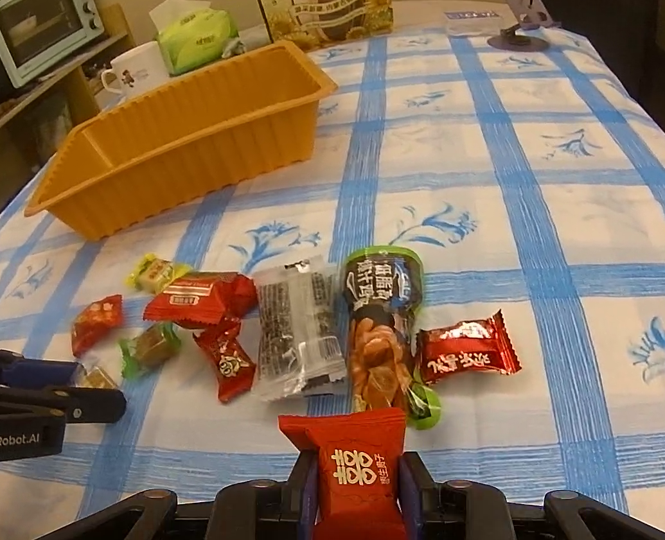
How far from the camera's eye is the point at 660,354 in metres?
0.202

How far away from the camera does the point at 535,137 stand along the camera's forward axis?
37.9 centimetres

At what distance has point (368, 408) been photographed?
203 mm

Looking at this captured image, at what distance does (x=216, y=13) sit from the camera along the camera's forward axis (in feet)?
2.523

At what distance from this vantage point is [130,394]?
257 mm

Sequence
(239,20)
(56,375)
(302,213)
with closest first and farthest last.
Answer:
(56,375)
(302,213)
(239,20)

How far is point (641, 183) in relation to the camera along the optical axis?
30.8 cm

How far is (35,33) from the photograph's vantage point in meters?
1.088

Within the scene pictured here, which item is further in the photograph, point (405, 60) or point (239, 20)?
point (239, 20)

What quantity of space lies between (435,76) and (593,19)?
0.681 m

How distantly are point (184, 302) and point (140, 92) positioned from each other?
1.947 feet

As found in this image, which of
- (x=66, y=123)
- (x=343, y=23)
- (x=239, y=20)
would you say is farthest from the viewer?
(x=239, y=20)

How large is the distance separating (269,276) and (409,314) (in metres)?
0.083

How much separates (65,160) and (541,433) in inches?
18.71

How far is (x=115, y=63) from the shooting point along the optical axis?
0.671m

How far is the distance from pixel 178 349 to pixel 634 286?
0.271 m

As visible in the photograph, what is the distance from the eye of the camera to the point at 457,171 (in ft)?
1.159

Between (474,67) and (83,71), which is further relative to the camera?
(83,71)

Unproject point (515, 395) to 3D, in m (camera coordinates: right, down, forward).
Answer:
(0.085, 0.057, 0.206)

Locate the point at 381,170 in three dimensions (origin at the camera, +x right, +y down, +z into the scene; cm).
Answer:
(3.8, -7.9, 37.3)

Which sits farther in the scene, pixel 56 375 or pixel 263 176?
pixel 263 176

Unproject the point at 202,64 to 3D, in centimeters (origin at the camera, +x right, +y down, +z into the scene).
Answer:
(-23.5, -37.7, 79.3)

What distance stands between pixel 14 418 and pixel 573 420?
0.788 feet
